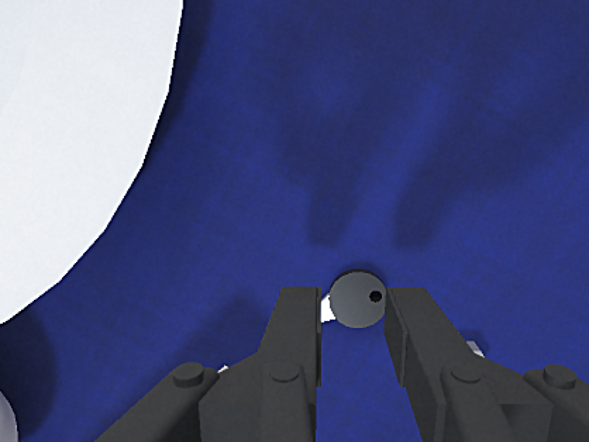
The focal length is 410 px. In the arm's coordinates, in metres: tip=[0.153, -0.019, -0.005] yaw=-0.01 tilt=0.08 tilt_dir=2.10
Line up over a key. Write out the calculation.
Key: pixel (354, 299)
Spot straight below the gripper: (349, 280)
Gap right in the picture: about 0.002 m
Gap up in the picture: about -0.007 m
Picture right, in the arm's axes = (cos(yaw), sin(yaw)) = (cos(-0.01), sin(-0.01)) = (1.000, -0.010)
Picture up, in the arm's axes = (-sin(yaw), cos(yaw)) = (0.010, 1.000)
Move = gap right * picture right + gap up * picture up = 0.002 * (1.000, -0.010) + (-0.007) * (0.010, 1.000) = (0.002, -0.007) m
New position = tip + move = (0.153, -0.019) + (0.002, -0.007) = (0.155, -0.026) m
Distance to move = sqrt(0.002^2 + (-0.007)^2) = 0.007 m
Already lined up (within 0.02 m)? 0.007 < 0.02, so yes
